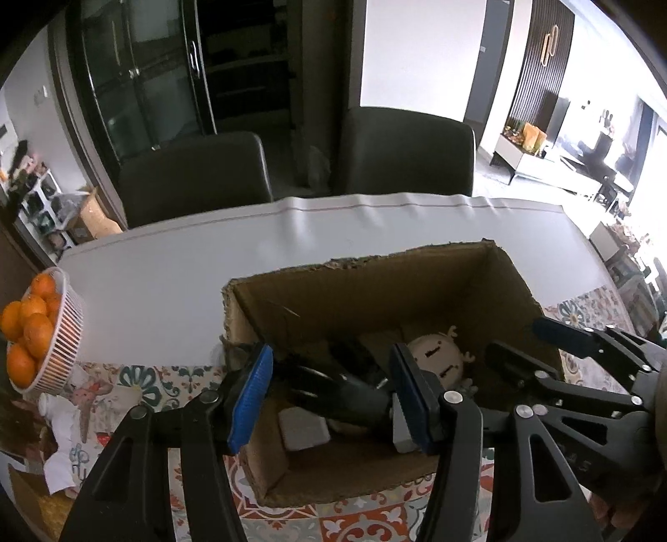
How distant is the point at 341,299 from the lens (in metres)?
0.218

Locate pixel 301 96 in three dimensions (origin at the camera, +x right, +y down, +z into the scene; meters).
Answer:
(-0.158, -1.017, 1.115)

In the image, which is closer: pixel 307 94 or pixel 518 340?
pixel 518 340

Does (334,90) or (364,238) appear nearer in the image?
(364,238)

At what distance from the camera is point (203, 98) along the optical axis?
89.2 centimetres

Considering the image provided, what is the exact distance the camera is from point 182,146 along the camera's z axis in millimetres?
401

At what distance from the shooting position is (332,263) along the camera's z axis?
179 millimetres

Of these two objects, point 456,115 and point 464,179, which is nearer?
point 464,179

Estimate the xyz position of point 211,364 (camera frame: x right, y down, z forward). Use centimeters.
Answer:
(-14.8, 10.1, 28.4)

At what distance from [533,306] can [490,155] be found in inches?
112.00

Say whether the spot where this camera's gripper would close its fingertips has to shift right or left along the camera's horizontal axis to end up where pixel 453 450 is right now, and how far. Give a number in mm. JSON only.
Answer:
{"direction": "right", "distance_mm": 32}

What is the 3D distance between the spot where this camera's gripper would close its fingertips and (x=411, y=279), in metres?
0.116

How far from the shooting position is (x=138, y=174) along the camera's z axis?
0.406 m

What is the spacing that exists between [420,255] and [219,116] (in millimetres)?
3146

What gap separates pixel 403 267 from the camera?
0.649 ft

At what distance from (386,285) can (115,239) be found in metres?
0.564

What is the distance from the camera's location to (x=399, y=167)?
0.597 meters

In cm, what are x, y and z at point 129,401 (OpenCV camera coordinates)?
(-24.6, 14.4, 21.5)

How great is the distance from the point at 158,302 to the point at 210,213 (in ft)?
0.658

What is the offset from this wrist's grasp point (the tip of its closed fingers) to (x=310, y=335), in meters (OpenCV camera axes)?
(-0.021, 0.020, 0.135)

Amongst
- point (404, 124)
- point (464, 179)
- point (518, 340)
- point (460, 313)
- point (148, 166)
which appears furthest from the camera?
point (464, 179)

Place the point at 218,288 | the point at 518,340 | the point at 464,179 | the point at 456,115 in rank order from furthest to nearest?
the point at 456,115
the point at 464,179
the point at 218,288
the point at 518,340

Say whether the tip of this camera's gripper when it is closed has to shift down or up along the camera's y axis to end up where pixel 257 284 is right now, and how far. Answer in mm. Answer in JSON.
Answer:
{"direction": "up", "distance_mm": 34}

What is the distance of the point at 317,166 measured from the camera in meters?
1.478

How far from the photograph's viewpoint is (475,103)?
2300 mm

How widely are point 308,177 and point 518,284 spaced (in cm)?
156.1

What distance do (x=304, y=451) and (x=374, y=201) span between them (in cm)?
41.6
